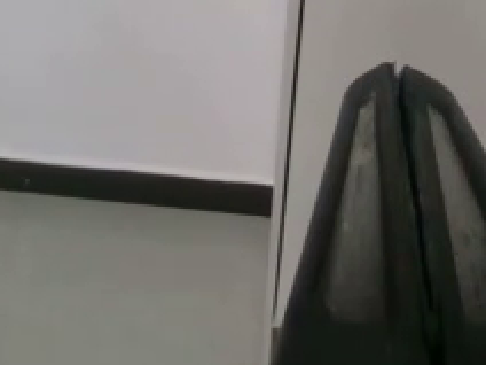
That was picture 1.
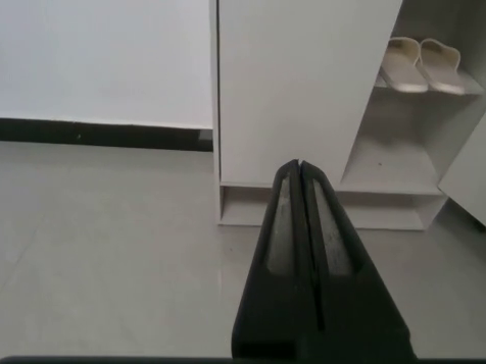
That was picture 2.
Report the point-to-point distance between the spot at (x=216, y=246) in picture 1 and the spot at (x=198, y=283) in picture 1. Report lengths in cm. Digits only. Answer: 5.3
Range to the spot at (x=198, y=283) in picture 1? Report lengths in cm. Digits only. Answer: 91.0
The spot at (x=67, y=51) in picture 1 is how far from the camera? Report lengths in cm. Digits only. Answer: 80.6
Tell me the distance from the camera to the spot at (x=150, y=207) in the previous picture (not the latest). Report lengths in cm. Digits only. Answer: 97.4
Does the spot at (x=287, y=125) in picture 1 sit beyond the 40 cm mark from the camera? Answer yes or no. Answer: Yes.
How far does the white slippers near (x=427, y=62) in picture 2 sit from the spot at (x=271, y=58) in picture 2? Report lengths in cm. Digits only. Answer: 27.9
